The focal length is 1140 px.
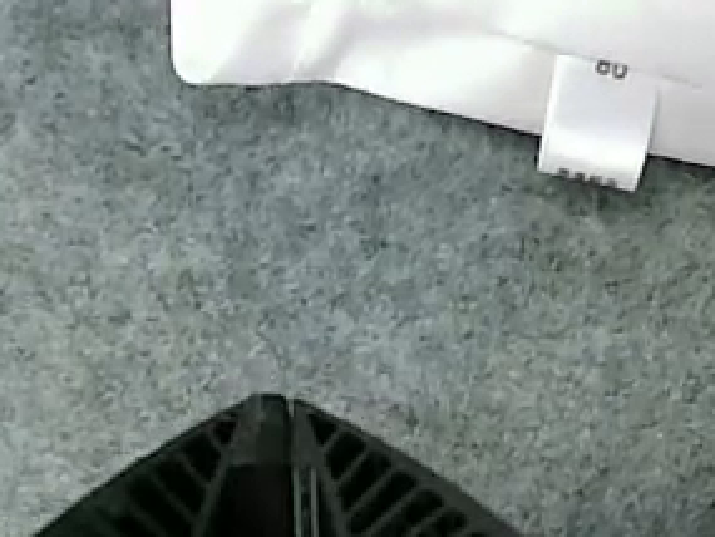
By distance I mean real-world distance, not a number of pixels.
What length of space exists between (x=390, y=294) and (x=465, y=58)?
39 millimetres

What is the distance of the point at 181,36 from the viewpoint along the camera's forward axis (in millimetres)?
166

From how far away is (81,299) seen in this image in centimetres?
18.0

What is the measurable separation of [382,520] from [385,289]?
0.252ft

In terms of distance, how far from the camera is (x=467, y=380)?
7.30 inches

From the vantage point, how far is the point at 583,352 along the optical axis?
0.184 m

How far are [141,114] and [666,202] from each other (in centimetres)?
8.1

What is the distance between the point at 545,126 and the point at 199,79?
5.2 centimetres

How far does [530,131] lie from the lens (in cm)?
17.1

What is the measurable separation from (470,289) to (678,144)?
0.038m

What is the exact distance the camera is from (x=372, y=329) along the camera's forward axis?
0.182 m

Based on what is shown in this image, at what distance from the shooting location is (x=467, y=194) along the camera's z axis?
17.6 cm

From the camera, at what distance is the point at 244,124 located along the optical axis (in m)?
0.172

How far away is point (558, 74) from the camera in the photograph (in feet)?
0.541

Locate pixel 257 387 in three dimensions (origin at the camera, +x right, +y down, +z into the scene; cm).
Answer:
(-1.6, 1.9, 18.4)

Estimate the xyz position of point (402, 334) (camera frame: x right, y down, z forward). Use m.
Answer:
(0.007, 0.011, 0.183)

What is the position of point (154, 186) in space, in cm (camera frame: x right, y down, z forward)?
(-3.1, -1.3, 17.5)

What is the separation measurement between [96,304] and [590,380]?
3.16 inches
